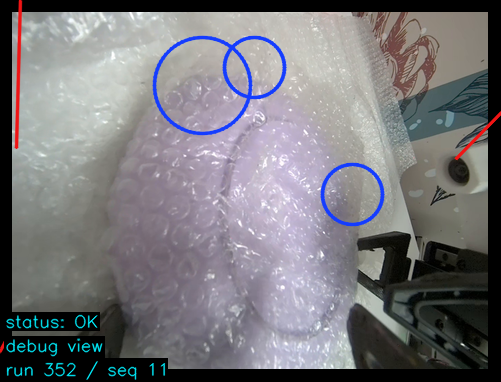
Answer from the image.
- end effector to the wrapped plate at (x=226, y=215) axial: 0.8 inches
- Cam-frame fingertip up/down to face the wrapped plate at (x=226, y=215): up
